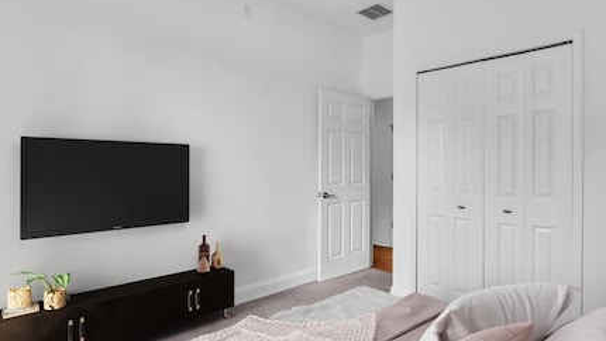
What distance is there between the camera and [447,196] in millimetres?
3347

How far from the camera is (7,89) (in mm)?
2818

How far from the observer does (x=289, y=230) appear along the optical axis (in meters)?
4.30

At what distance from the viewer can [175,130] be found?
139 inches

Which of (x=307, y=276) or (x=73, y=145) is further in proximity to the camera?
(x=307, y=276)

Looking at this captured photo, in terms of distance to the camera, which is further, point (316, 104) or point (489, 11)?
point (316, 104)

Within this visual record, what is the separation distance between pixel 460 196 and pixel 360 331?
2.03 meters

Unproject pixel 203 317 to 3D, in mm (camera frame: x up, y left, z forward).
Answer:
(-1237, 813, 3491)

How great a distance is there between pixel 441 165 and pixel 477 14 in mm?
1284

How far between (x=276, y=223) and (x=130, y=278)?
1.42 meters

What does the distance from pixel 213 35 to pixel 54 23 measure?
1202mm

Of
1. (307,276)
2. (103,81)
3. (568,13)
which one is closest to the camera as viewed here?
(568,13)

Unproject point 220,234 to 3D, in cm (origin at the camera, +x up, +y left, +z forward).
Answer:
(-59, 74, 381)

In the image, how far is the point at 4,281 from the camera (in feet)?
9.27

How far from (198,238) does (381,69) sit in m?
2.83

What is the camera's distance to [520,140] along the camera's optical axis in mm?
2839

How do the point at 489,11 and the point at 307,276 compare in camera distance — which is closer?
the point at 489,11

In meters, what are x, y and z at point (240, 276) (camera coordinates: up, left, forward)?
(-1.02, 0.58, 3.93)

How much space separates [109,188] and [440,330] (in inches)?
103

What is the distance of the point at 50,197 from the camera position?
9.32 feet

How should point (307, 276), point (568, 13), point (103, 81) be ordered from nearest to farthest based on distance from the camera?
point (568, 13) < point (103, 81) < point (307, 276)

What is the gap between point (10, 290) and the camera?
268cm

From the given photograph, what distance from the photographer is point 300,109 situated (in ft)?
14.3
